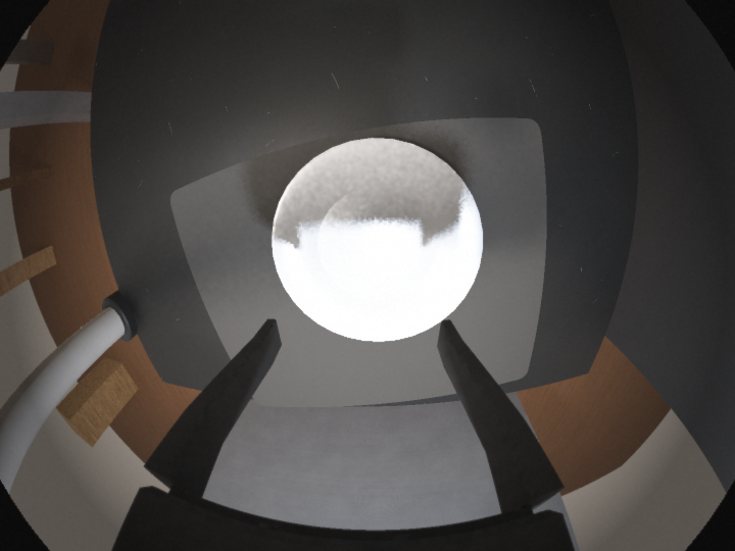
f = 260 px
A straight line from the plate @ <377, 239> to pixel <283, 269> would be 99mm long.
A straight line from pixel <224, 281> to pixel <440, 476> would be 565mm long.
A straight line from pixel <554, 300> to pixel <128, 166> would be 592mm long.
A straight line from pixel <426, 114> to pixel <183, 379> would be 537mm long.
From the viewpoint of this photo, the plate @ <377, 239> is 251mm away.
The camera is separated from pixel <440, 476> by 438mm.
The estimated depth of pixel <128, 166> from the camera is 227mm.
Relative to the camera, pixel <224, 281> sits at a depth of 282mm.
